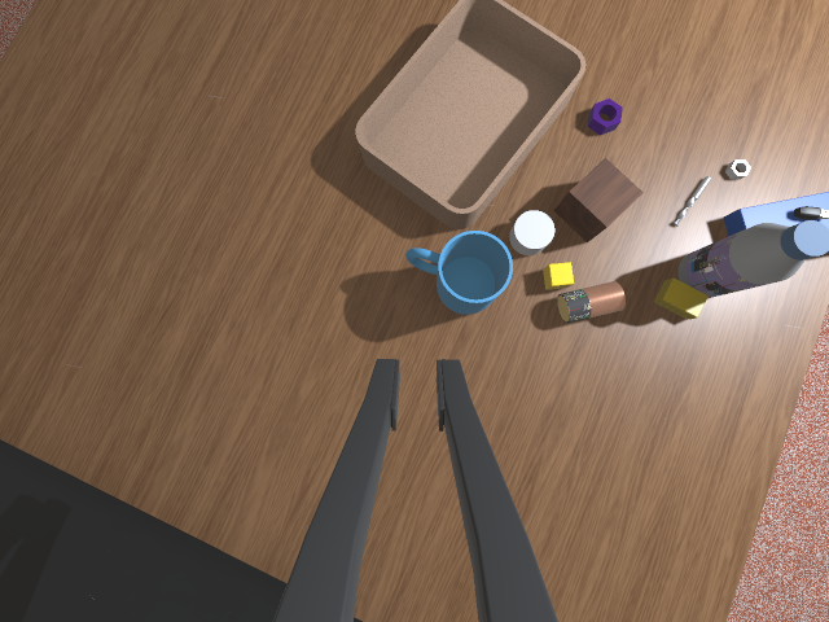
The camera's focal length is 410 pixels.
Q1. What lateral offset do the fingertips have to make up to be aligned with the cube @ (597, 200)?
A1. 18.5 centimeters right

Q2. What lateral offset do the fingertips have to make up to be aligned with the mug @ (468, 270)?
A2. 5.6 centimeters right

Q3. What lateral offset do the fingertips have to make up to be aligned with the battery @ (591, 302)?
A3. 18.2 centimeters right

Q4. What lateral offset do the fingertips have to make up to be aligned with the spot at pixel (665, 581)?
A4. 25.7 centimeters right

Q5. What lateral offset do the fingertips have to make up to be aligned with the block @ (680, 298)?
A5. 28.3 centimeters right

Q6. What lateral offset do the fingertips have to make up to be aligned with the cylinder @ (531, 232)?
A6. 12.3 centimeters right

